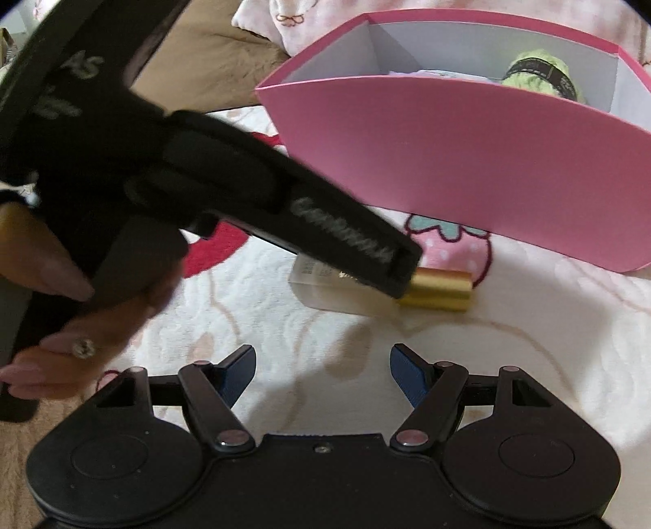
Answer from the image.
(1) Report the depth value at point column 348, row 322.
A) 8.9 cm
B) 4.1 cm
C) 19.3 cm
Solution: C
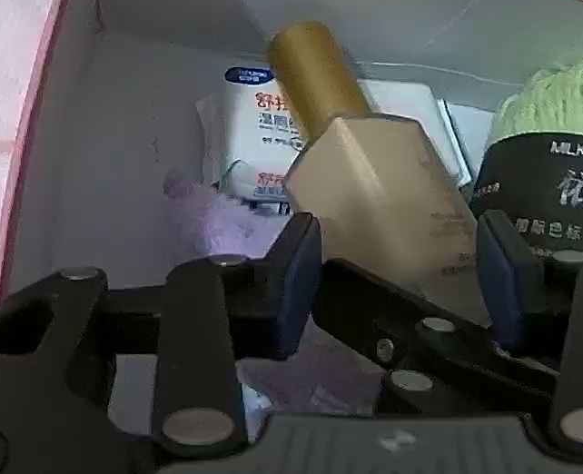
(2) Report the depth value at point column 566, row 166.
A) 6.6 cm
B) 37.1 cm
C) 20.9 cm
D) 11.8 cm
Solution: C
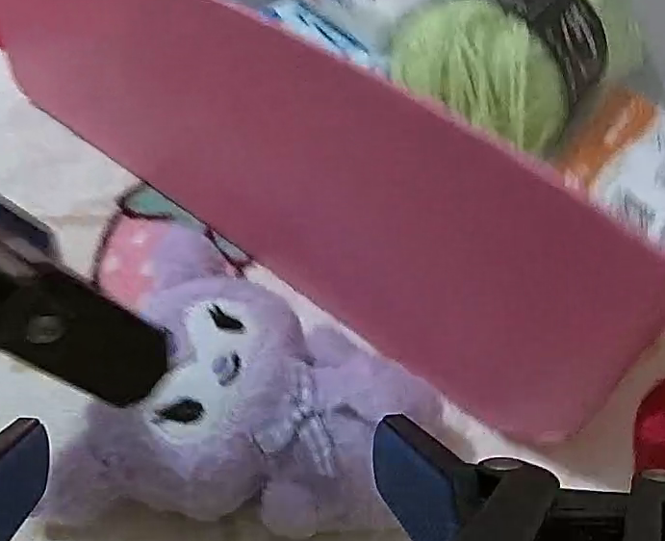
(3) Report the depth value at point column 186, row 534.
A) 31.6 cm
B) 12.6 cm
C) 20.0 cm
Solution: C
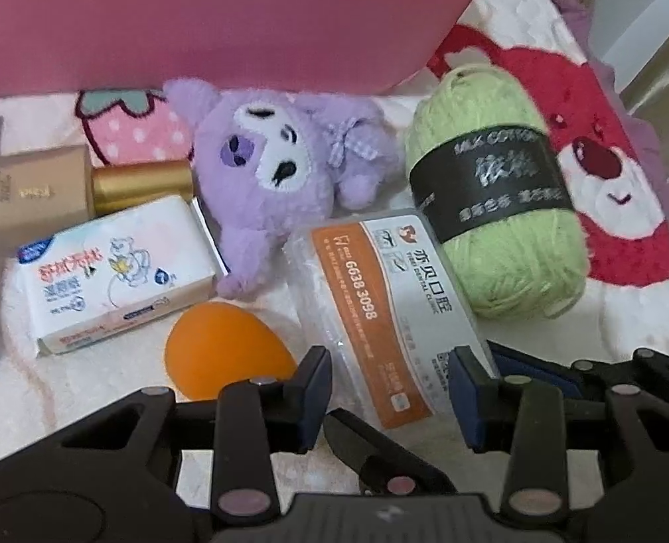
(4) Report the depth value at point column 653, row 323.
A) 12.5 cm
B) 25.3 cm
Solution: B
